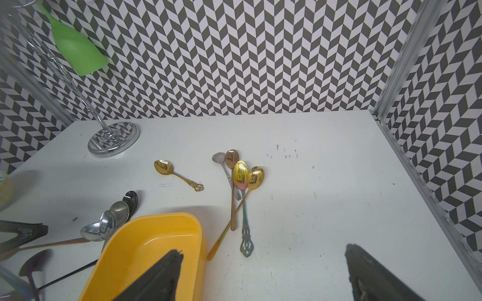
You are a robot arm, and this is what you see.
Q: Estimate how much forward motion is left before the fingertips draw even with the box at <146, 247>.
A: Still 6.3 in.
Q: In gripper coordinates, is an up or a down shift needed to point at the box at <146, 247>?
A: The gripper should go down.
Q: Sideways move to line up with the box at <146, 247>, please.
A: 8.5 in left or so.
